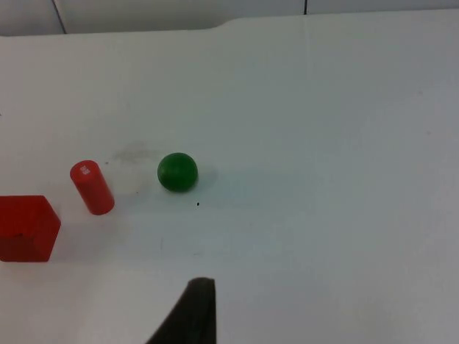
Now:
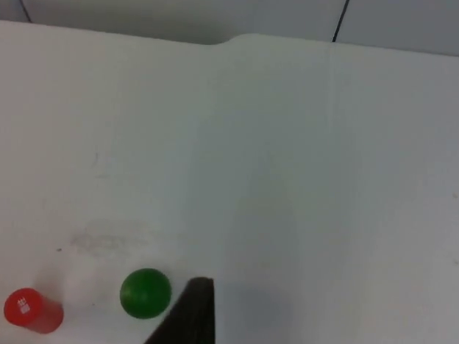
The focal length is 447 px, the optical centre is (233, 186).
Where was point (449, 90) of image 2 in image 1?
[405, 30]
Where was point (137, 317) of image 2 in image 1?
[173, 190]
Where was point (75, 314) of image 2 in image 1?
[123, 200]
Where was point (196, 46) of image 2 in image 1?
[197, 32]
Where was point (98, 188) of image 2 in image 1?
[132, 123]
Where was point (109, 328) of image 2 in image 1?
[152, 205]
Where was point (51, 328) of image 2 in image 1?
[106, 207]
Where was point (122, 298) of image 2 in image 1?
[159, 175]
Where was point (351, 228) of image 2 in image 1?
[339, 122]
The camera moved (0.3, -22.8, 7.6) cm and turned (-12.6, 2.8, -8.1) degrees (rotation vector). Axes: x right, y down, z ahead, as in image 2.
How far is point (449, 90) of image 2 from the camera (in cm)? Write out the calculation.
Match in image 1: (405, 30)
Lens distortion: small
Without the rotation = (405, 30) rotated by (12.6, -2.8, 8.1) degrees = (426, -59)
Shift in y = -59 - 90 = -149 px
Pixels from centre = -59 - 186 = -245 px
Depth = (focal length · move down - pixels from centre · move ahead) / shift = (447 · (-22.8) - (-245) · 7.6) / (-149) = (-10191.6 - (-1862)) / (-149) = -8329.6 / (-149) = 55.9 cm
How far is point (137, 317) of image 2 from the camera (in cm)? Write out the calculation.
Match in image 1: (173, 190)
Lens distortion: small
Without the rotation = (173, 190) rotated by (12.6, -2.8, 8.1) degrees = (156, 80)
Shift in y = 80 - 317 = -237 px
Pixels from centre = 80 - 186 = -106 px
Depth = (focal length · move down - pixels from centre · move ahead) / shift = (447 · (-22.8) - (-106) · 7.6) / (-237) = (-10191.6 - (-805.6)) / (-237) = -9386 / (-237) = 39.6 cm
